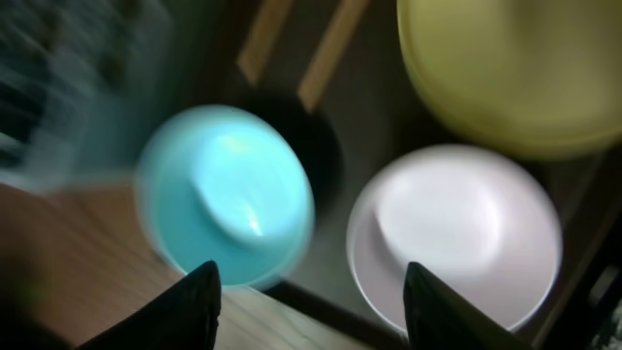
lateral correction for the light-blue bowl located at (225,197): Left.
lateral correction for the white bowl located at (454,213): Right.
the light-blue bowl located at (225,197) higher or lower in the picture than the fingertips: Higher.
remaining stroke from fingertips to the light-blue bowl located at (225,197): 0.16 m.
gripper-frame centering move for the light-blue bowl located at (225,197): Left: 0.07 m, down: 0.06 m.
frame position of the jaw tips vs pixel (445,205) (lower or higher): Lower.
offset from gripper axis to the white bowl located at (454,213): Right: 0.11 m, down: 0.05 m.
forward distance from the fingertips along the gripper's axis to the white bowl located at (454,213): 0.12 m.
